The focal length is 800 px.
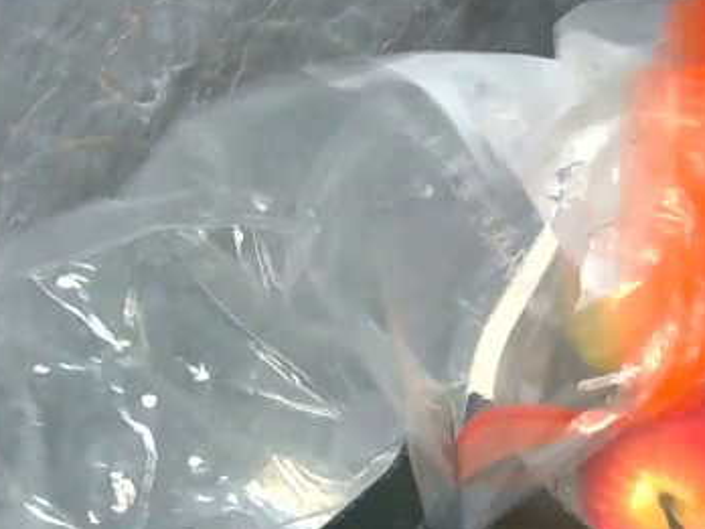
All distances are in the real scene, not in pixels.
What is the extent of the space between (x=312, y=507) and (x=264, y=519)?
2.4 centimetres

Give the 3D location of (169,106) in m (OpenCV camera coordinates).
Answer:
(-0.082, -0.071, 0.383)

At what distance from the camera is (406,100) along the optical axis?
37.7 centimetres

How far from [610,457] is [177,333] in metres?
0.20

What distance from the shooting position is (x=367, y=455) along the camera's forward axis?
36.9cm

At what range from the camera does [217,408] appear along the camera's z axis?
377mm

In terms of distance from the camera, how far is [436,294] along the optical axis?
14.42 inches

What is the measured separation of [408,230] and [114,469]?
0.17 meters

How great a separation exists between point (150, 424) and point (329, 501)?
9.0 centimetres

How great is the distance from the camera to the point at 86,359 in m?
0.38

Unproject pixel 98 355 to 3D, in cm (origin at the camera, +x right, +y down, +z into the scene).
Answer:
(-11.5, 4.3, 38.3)

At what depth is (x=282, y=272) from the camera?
1.244 ft

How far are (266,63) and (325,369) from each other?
0.14m

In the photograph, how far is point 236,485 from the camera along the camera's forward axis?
37.5cm

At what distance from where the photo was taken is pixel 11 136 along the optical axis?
0.39 meters

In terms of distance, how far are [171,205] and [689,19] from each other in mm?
266

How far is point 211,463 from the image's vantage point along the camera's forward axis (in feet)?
1.24

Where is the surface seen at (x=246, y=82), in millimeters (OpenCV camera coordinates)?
(-47, -83, 382)
